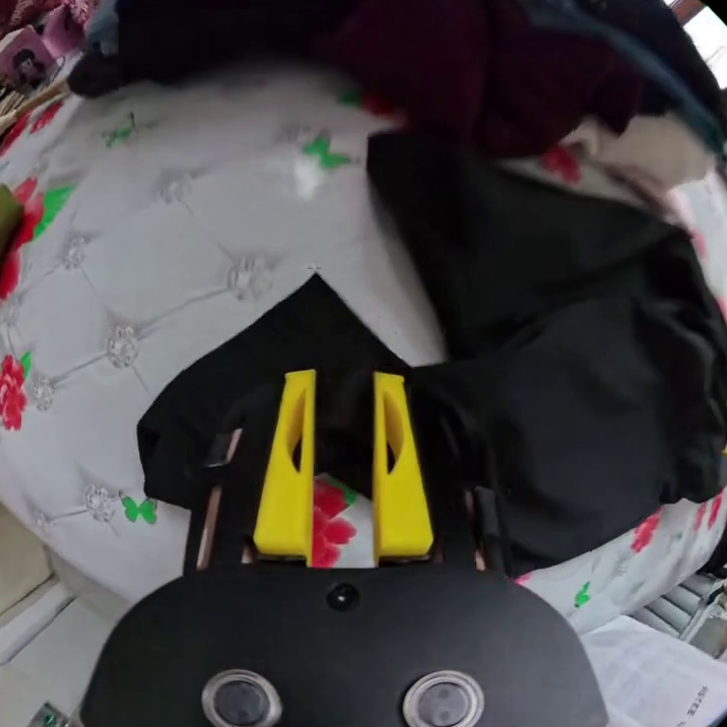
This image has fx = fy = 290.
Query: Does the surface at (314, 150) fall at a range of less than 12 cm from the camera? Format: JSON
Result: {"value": false}
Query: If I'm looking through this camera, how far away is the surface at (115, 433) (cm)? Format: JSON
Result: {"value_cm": 19.6}
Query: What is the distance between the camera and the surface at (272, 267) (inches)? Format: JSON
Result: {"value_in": 8.9}
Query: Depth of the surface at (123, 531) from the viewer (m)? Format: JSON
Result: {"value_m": 0.185}
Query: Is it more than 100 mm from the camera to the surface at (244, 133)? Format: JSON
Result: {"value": true}
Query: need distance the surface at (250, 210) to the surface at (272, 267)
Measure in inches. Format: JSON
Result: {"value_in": 2.5}
